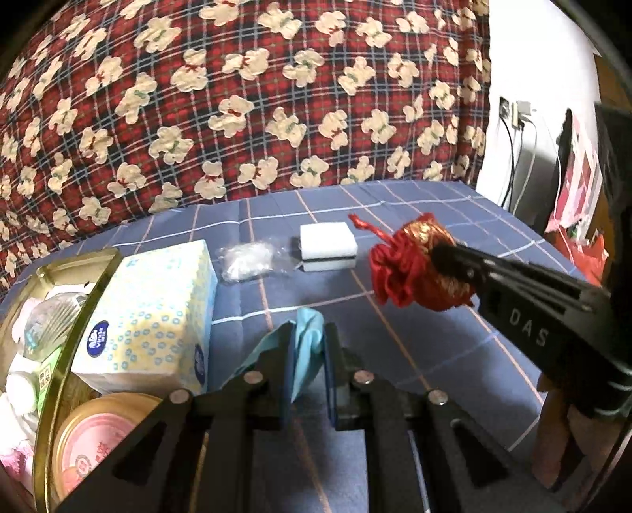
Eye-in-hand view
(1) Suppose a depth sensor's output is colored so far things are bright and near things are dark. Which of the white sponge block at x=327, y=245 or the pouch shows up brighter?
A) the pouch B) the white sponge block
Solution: B) the white sponge block
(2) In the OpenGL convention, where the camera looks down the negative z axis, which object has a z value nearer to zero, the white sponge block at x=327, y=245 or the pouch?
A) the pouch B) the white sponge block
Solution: A) the pouch
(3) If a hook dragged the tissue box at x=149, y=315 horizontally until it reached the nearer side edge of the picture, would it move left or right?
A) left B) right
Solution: A) left
